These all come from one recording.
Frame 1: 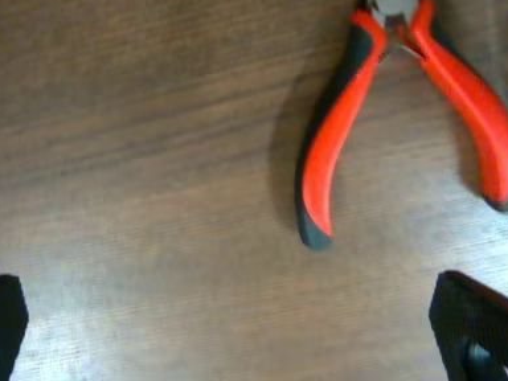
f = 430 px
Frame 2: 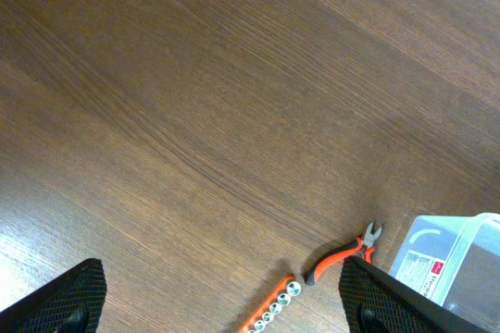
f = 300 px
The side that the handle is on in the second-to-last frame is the right.
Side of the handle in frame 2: right.
